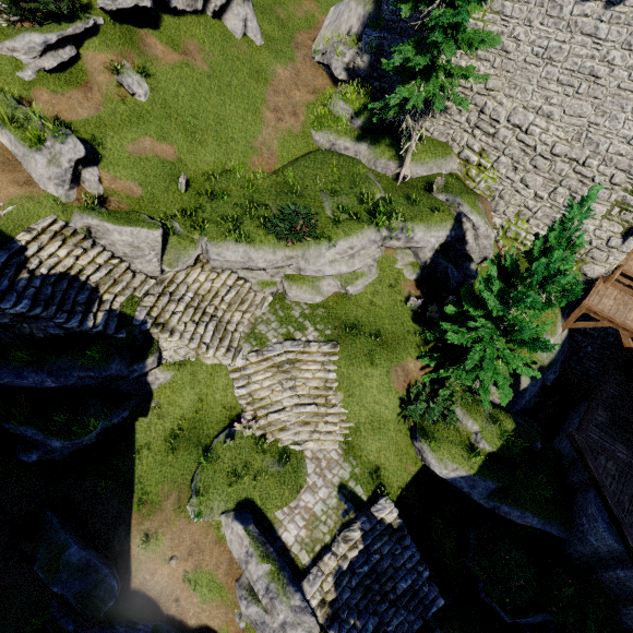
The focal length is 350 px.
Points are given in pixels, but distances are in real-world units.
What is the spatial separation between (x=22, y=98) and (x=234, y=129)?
25.0ft

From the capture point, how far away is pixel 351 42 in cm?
1759

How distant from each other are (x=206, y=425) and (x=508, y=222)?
1630 cm

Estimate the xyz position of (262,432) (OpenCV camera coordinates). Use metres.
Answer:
(-2.01, 4.33, 12.93)

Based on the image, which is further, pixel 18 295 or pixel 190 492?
pixel 190 492

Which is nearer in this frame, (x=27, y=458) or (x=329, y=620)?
(x=329, y=620)

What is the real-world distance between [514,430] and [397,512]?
555 centimetres

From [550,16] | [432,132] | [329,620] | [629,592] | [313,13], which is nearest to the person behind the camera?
[329,620]

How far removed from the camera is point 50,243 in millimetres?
11916

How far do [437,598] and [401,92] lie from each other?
1807 cm

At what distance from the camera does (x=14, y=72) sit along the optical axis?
40.9 feet

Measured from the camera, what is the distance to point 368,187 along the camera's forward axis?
50.6 ft

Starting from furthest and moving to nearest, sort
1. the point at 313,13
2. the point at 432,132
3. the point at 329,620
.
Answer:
the point at 313,13
the point at 432,132
the point at 329,620

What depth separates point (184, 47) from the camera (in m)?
15.9

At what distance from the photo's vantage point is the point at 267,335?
14.0 meters

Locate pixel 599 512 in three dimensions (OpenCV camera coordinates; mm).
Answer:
(9401, 6508, 11382)

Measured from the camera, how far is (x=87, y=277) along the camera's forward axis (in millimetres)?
12134

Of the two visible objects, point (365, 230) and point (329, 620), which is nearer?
point (329, 620)

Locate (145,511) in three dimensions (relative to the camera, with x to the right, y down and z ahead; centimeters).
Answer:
(-593, 677, 1206)

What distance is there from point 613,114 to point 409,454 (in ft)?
48.9

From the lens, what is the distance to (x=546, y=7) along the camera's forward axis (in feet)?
42.1

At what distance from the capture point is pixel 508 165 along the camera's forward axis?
51.7ft

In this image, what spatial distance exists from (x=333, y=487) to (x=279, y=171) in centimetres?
1379
